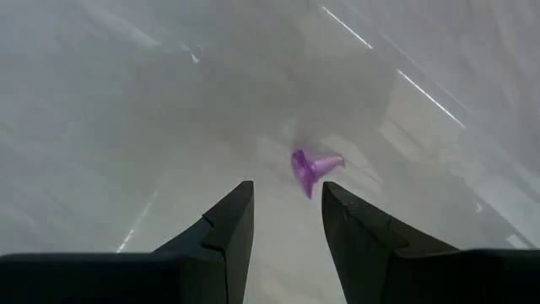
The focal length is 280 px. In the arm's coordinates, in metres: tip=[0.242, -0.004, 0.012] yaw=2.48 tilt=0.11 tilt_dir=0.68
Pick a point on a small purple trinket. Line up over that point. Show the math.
Small purple trinket: at (312, 167)
Spot straight below the gripper: (291, 175)
Error right in the image ≈ 0.010 m
Error up in the image ≈ 0.004 m
Image right, in the arm's axes = (cos(yaw), sin(yaw)) = (cos(2.48), sin(2.48)) = (-0.789, 0.614)
Image up, in the arm's axes = (-sin(yaw), cos(yaw)) = (-0.614, -0.789)
Move = error right × image right + error up × image up = 0.010 × (-0.789, 0.614) + 0.004 × (-0.614, -0.789) = (-0.010, 0.003) m
Goal = tip + move = (0.242, -0.004) + (-0.010, 0.003) = (0.232, -0.001) m
Length of the move = √((-0.010)² + 0.003²) = 0.010 m
Lined up already (within 0.02 m)? 0.010 < 0.02, so yes
